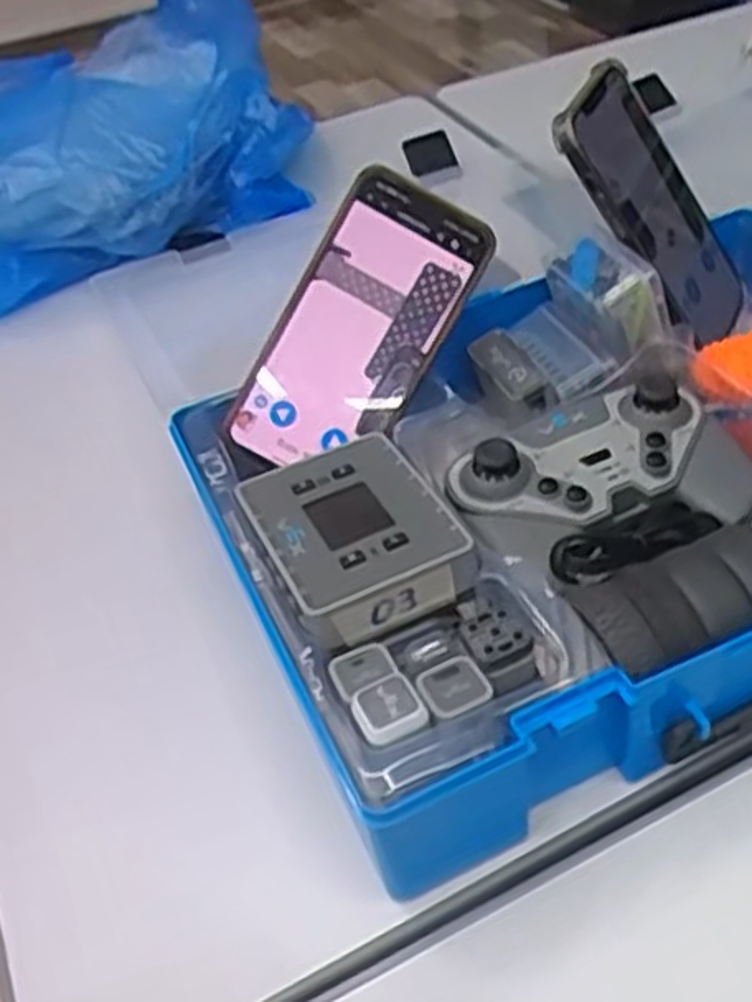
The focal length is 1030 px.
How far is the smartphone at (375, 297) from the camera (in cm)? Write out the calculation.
Edges: (423, 187), (271, 466)
Actual span across the line of sight: about 16.0 cm
Apparent span = sqrt((423 - 271)^2 + (466 - 187)^2) = 318 px
Distance from the camera = focal length * actual span / apparent span = 1030 * 16.0 / 318 = 51.8 cm
